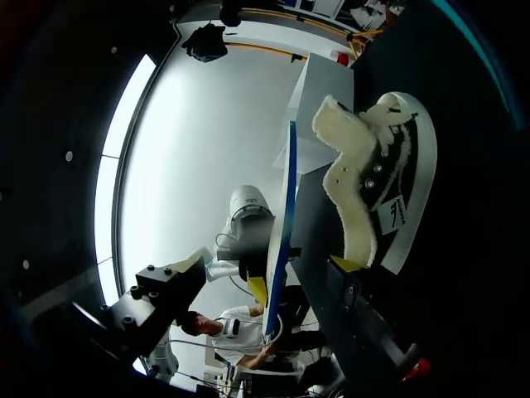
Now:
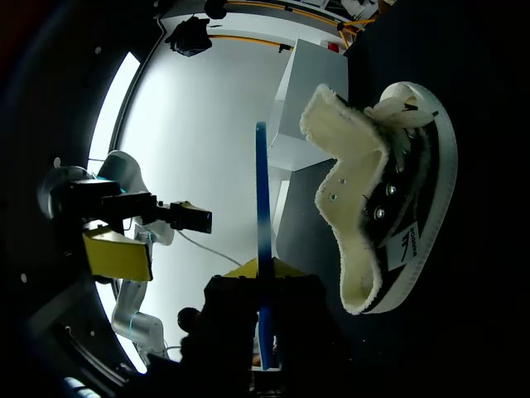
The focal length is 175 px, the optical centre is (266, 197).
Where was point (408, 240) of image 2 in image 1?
[396, 209]
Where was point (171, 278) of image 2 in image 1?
hidden
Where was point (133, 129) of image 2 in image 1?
[148, 130]
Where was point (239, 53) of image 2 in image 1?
[253, 61]
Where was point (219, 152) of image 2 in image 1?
[231, 156]
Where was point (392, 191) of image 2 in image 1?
[379, 169]
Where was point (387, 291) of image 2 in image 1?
[384, 256]
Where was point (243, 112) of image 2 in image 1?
[256, 118]
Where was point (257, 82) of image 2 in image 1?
[270, 90]
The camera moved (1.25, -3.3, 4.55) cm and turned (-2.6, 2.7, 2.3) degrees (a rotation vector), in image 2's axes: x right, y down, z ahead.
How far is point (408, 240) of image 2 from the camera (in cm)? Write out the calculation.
Same point in image 1: (396, 209)
Lens distortion: too large to triangulate
Depth by eye ≈ 9.9 cm
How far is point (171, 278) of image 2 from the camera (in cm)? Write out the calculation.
Same point in image 1: hidden, so can't triangulate
Depth by eye ≈ 155.9 cm
